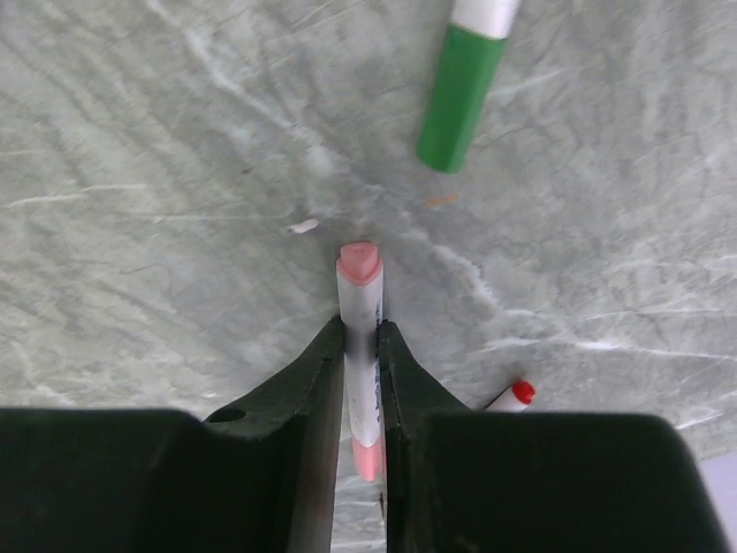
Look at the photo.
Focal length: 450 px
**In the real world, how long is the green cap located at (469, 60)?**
Somewhere around 2.9 cm.

